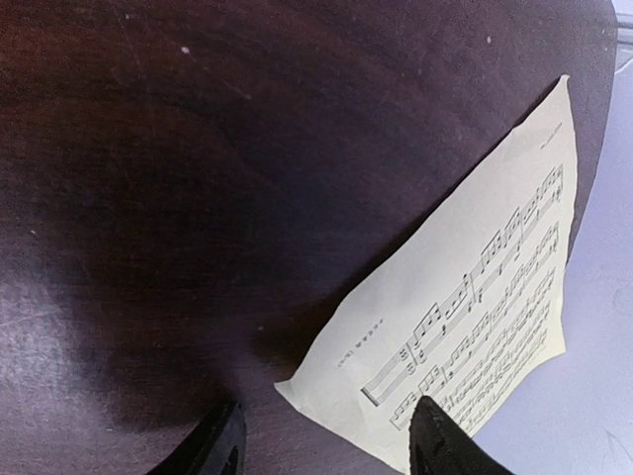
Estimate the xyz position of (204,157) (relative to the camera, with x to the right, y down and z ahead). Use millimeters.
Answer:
(-24, -16, 66)

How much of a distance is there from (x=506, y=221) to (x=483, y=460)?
11.8 centimetres

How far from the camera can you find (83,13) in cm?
4.2

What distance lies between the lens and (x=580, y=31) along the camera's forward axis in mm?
143

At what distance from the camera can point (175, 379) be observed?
0.262 ft

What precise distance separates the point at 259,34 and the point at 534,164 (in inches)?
5.72

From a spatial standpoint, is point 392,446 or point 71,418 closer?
point 71,418

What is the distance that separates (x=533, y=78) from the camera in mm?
123

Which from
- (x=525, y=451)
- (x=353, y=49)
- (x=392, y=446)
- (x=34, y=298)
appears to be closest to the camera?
(x=34, y=298)

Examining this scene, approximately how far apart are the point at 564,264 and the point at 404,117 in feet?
0.79

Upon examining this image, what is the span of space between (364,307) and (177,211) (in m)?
0.07

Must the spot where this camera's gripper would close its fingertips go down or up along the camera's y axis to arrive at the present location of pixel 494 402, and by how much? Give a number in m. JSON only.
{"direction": "down", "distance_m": 0.103}

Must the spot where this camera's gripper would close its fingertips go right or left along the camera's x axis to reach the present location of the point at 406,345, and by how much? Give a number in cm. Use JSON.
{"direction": "right", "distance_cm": 3.4}

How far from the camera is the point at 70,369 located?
6.2 cm

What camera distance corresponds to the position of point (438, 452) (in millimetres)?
67

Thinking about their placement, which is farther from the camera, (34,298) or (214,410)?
(214,410)

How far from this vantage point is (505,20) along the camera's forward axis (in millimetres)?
101

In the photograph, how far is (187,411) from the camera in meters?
0.09

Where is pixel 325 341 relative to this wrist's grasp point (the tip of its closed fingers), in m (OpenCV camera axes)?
(0.000, -0.020, 0.012)

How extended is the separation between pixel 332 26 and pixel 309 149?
0.103 feet

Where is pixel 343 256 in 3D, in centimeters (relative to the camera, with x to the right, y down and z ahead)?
(0.6, 0.6, 9.6)

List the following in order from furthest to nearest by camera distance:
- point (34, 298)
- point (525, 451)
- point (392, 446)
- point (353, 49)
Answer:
1. point (525, 451)
2. point (392, 446)
3. point (353, 49)
4. point (34, 298)

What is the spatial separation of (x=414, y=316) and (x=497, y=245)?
5.8 centimetres

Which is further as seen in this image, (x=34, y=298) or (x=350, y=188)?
(x=350, y=188)

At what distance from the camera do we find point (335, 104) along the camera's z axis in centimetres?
7.8

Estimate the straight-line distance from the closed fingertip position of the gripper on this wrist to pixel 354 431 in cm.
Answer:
6.1

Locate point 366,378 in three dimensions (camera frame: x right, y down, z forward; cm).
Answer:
(1.8, 5.7, 12.5)
